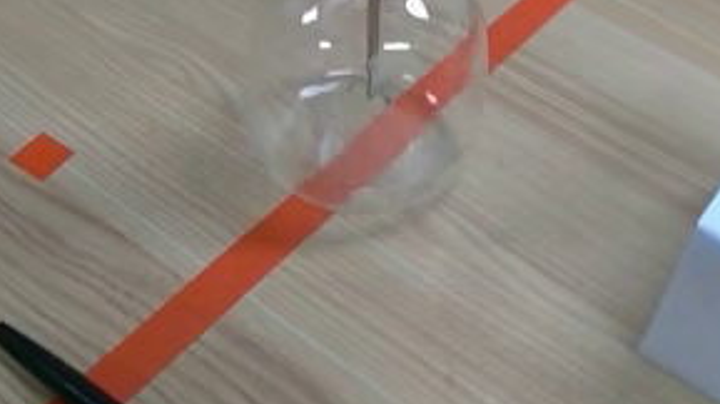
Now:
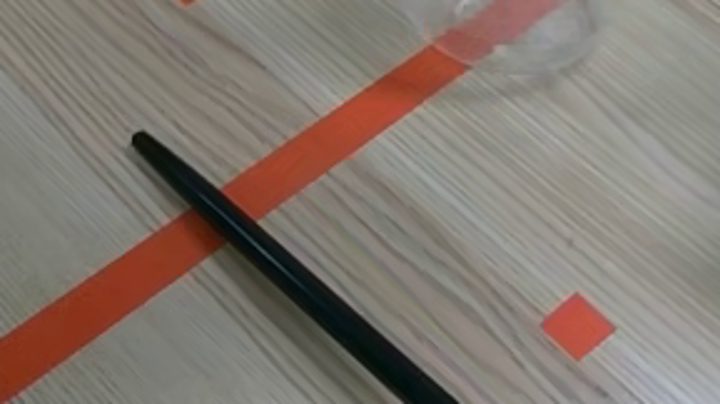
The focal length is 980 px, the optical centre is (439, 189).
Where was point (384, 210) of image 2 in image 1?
[258, 372]
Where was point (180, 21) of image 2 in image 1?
[35, 198]
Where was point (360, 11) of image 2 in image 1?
[218, 166]
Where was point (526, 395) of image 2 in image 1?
out of view
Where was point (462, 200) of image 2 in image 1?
[336, 351]
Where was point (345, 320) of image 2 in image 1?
out of view
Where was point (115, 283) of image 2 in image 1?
out of view
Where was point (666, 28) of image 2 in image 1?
[525, 147]
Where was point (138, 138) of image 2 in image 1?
out of view
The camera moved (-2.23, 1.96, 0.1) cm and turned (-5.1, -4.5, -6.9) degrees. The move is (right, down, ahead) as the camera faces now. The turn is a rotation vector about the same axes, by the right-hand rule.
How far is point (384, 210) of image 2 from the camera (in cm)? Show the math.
In image 1: (258, 372)
Lens distortion: small
Without the rotation = (258, 372) rotated by (5.1, 4.5, 6.9) degrees = (323, 264)
Parallax in x = 323 - 384 = -61 px
Pixels from centre = 323 - 439 = -116 px
Depth = (focal length × move right - pixels from centre × move ahead) / parallax = (980 × (-2.23) - (-116) × 0.1) / (-61) = (-2185.4 - (-11.6)) / (-61) = -2173.8 / (-61) = 35.6 cm
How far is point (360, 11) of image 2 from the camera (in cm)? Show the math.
In image 1: (218, 166)
Lens distortion: small
Without the rotation = (218, 166) rotated by (5.1, 4.5, 6.9) degrees = (306, 58)
Parallax in x = 306 - 360 = -54 px
Pixels from centre = 306 - 439 = -133 px
Depth = (focal length × move right - pixels from centre × move ahead) / parallax = (980 × (-2.23) - (-133) × 0.1) / (-54) = (-2185.4 - (-13.3)) / (-54) = -2172.1 / (-54) = 40.2 cm
